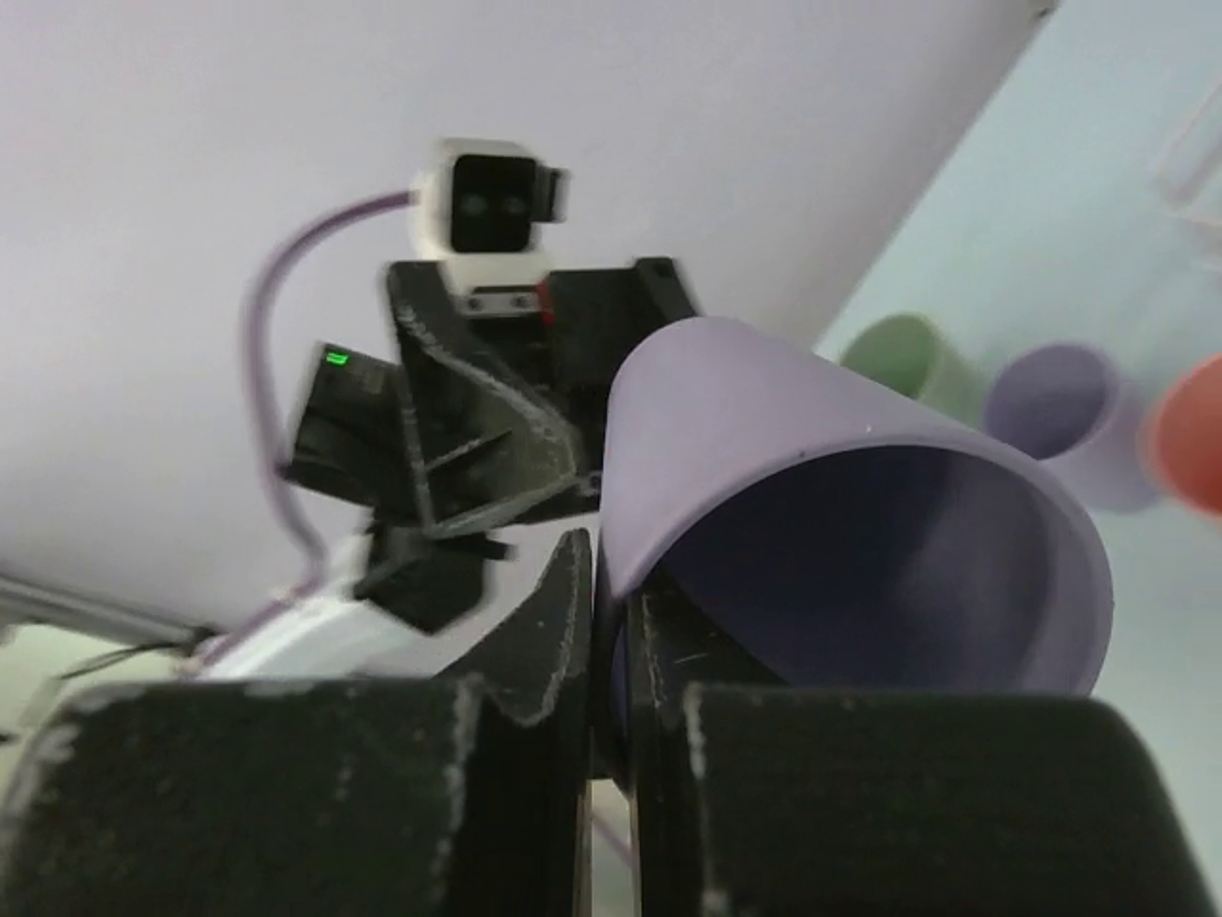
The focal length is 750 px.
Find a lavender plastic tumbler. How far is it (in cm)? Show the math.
Pixel: (1062, 405)
Edges: (1009, 367), (1140, 463)
Size in pixels = √((1140 − 1009)² + (463 − 367)²) = 162 px
True size ≈ 9.3 cm
Distance from the camera = focal length × true size ÷ size in pixels = 750 × 9.3 ÷ 162 = 43.1 cm
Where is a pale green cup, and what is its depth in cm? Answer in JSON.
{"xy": [902, 352], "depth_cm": 52.7}
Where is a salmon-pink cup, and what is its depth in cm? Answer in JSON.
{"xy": [1186, 421], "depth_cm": 35.5}
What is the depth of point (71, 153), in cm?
55.7
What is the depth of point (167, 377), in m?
0.646
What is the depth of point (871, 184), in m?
0.798
